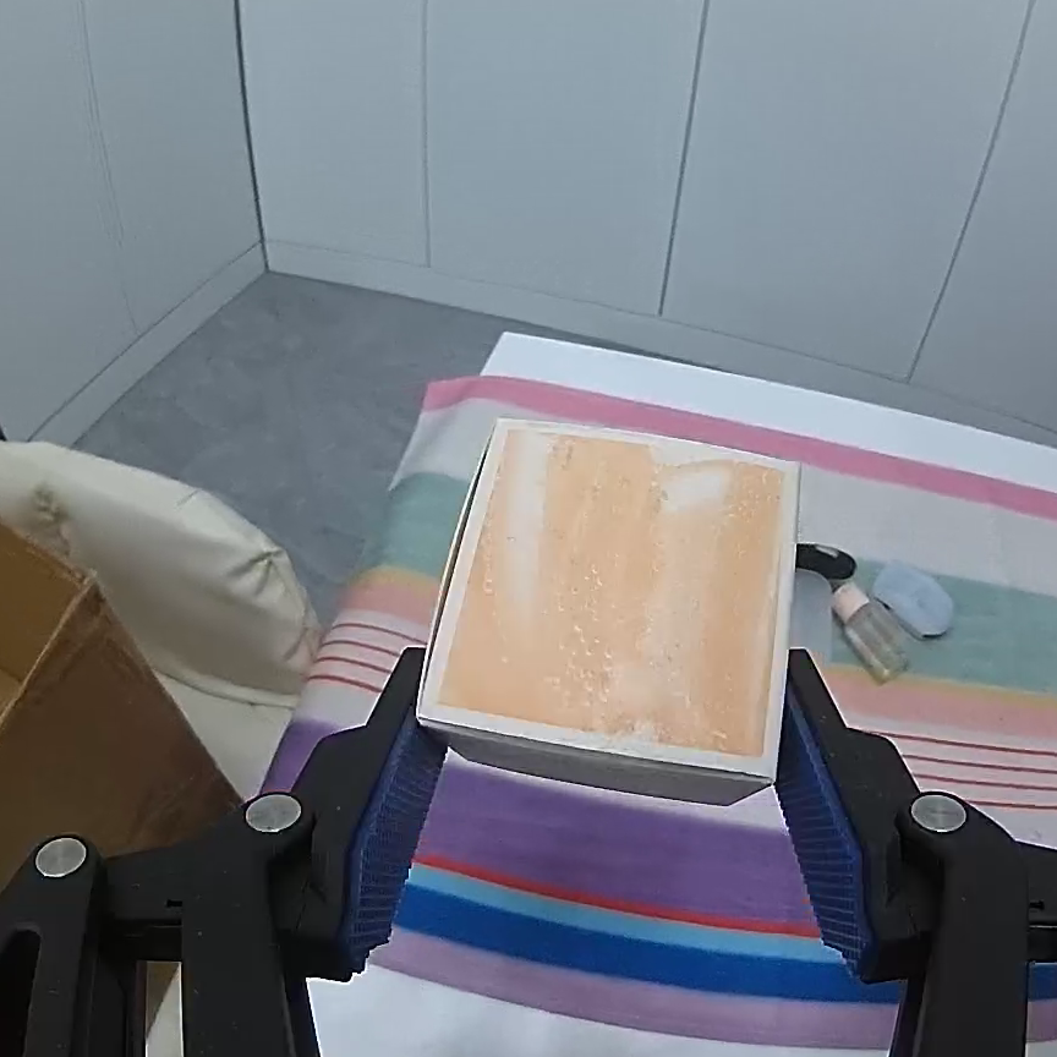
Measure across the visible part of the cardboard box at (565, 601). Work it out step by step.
Physical span ≈ 4.7 cm
Edges: (443, 583), (787, 635)
Apparent span = √((787 − 443)² + (635 − 583)²) = 348 px
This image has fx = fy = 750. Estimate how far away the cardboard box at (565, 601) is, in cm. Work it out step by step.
Depth = focal length × physical span ÷ apparent span = 750 × 4.7 ÷ 348 = 10.1 cm
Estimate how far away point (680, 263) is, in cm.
125.1
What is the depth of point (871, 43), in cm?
90.5
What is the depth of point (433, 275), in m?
1.42
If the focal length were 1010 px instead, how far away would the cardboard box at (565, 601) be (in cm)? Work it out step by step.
Depth = focal length × physical span ÷ apparent span = 1010 × 4.7 ÷ 348 = 13.6 cm
